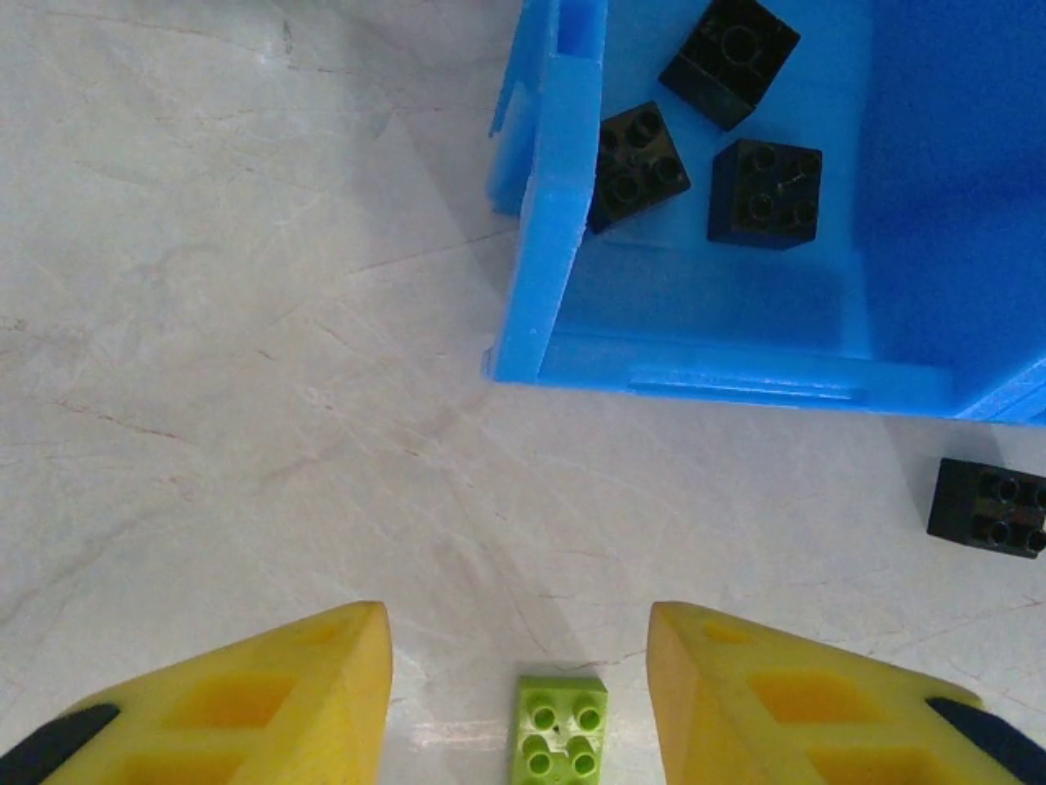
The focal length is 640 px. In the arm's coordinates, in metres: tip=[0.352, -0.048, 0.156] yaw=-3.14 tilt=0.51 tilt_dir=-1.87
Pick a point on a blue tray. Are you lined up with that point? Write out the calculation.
Blue tray: at (906, 311)
Spot straight below the gripper: (453, 505)
Offset right in the image ≈ 0.150 m
Offset up in the image ≈ 0.066 m
Image right, in the arm's axes = (cos(yaw), sin(yaw)) = (cos(-3.14), sin(-3.14)) = (-1.000, -0.002)
Image up, in the arm's axes = (-sin(yaw), cos(yaw)) = (0.002, -1.000)
Move = offset right * image right + offset up * image up = 0.150 * (-1.000, -0.002) + 0.066 * (0.002, -1.000) = (-0.150, -0.066) m
Goal = tip + move = (0.352, -0.048) + (-0.150, -0.066) = (0.202, -0.114) m
Distance to move = sqrt((-0.150)^2 + (-0.066)^2) = 0.164 m
Lined up (within 0.02 m)? 0.164 >= 0.02, so no
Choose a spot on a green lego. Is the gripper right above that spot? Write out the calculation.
Green lego: at (561, 712)
Spot straight below the gripper: (453, 505)
Offset right in the image ≈ 0.037 m
Offset up in the image ≈ -0.072 m
Image right, in the arm's axes = (cos(yaw), sin(yaw)) = (cos(-3.14), sin(-3.14)) = (-1.000, -0.002)
Image up, in the arm's axes = (-sin(yaw), cos(yaw)) = (0.002, -1.000)
Move = offset right * image right + offset up * image up = 0.037 * (-1.000, -0.002) + (-0.072) * (0.002, -1.000) = (-0.037, 0.072) m
Goal = tip + move = (0.352, -0.048) + (-0.037, 0.072) = (0.315, 0.024) m
Distance to move = sqrt((-0.037)^2 + 0.072^2) = 0.081 m
Lined up (within 0.02 m)? 0.081 >= 0.02, so no
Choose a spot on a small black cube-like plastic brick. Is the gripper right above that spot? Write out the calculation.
Small black cube-like plastic brick: at (724, 69)
Spot straight below the gripper: (453, 505)
Offset right in the image ≈ 0.090 m
Offset up in the image ≈ 0.149 m
Image right, in the arm's axes = (cos(yaw), sin(yaw)) = (cos(-3.14), sin(-3.14)) = (-1.000, -0.002)
Image up, in the arm's axes = (-sin(yaw), cos(yaw)) = (0.002, -1.000)
Move = offset right * image right + offset up * image up = 0.090 * (-1.000, -0.002) + 0.149 * (0.002, -1.000) = (-0.090, -0.149) m
Goal = tip + move = (0.352, -0.048) + (-0.090, -0.149) = (0.262, -0.197) m
Distance to move = sqrt((-0.090)^2 + (-0.149)^2) = 0.174 m
Lined up (within 0.02 m)? 0.174 >= 0.02, so no
